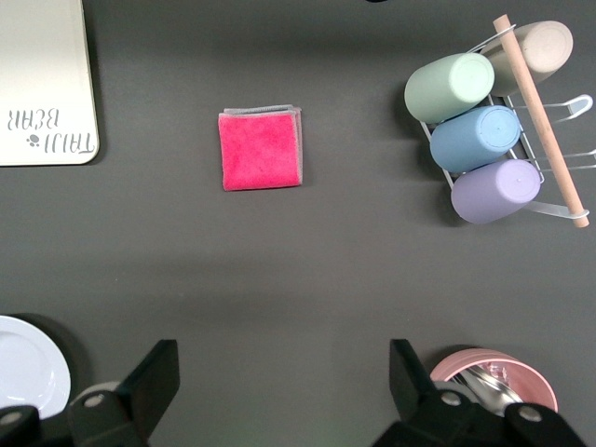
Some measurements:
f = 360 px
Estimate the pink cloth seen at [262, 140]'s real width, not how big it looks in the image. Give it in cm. ~11.9 centimeters.
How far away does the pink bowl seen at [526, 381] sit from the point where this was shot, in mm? ~559 millimeters.
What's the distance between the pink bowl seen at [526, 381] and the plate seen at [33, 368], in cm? ~82.1 centimeters.
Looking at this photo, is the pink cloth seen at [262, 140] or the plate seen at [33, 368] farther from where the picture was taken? The plate.
